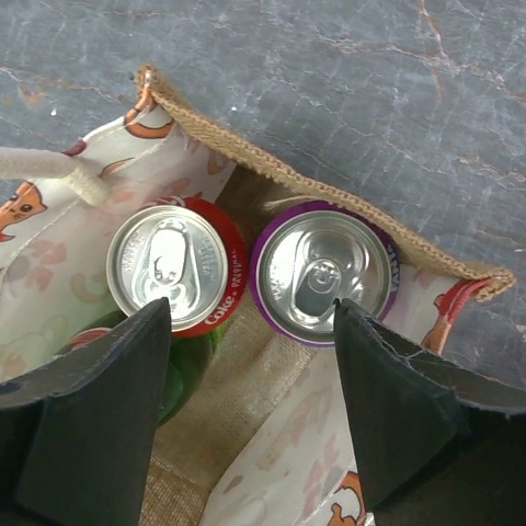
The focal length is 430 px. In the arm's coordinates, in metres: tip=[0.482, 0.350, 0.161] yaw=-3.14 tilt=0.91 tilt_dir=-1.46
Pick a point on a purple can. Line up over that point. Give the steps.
Purple can: at (318, 254)
Going straight down, the gripper lands at: (260, 305)
Gap right in the image ≈ 0.023 m
Gap up in the image ≈ 0.021 m
Image right, in the arm's axes = (cos(yaw), sin(yaw)) = (cos(-3.14), sin(-3.14)) = (-1.000, -0.002)
Image up, in the arm's axes = (-sin(yaw), cos(yaw)) = (0.002, -1.000)
Move = gap right × image right + gap up × image up = 0.023 × (-1.000, -0.002) + 0.021 × (0.002, -1.000) = (-0.023, -0.021) m
Target = tip + move = (0.482, 0.350) + (-0.023, -0.021) = (0.459, 0.329) m
Length of the move = √((-0.023)² + (-0.021)²) = 0.031 m
Lined up before moving (within 0.02 m)? 0.031 ≥ 0.02, so no
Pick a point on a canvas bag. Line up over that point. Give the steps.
Canvas bag: at (272, 459)
Going straight down, the gripper lands at: (260, 305)
Gap right in the image ≈ -0.002 m
Gap up in the image ≈ -0.094 m
Image right, in the arm's axes = (cos(yaw), sin(yaw)) = (cos(-3.14), sin(-3.14)) = (-1.000, -0.002)
Image up, in the arm's axes = (-sin(yaw), cos(yaw)) = (0.002, -1.000)
Move = gap right × image right + gap up × image up = -0.002 × (-1.000, -0.002) + (-0.094) × (0.002, -1.000) = (0.002, 0.094) m
Target = tip + move = (0.482, 0.350) + (0.002, 0.094) = (0.484, 0.444) m
Length of the move = √(0.002² + 0.094²) = 0.094 m
Lined up before moving (within 0.02 m)? 0.094 ≥ 0.02, so no
